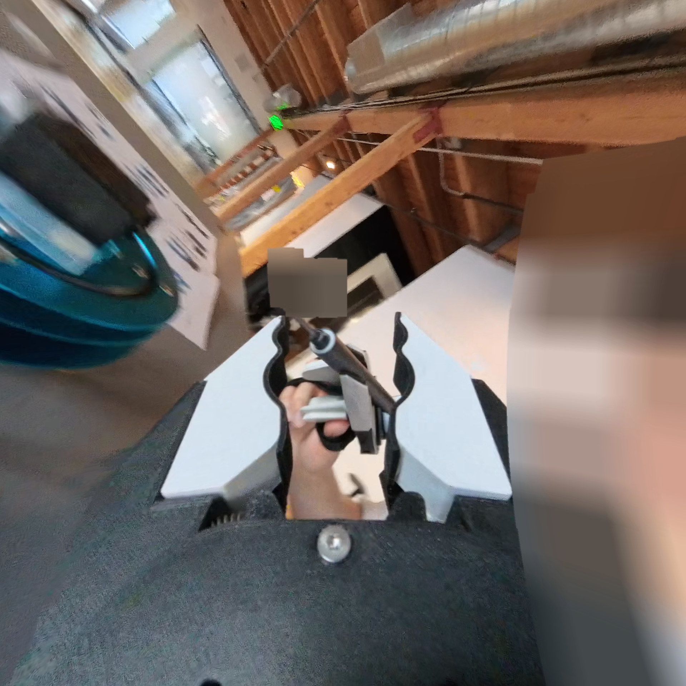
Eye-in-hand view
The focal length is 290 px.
**I wonder if point <439, 83> is further away from the camera than point <101, 140>. (Y/N)**
Y.

**How far is point <455, 225> to point <422, 326>? Round it.**
Around 243 cm.

**For this image, determine the depth of point <455, 225>. Round it.**
Around 444 cm.

**Estimate how far from the lens point <140, 31> is. Round it.**
Around 500 cm.

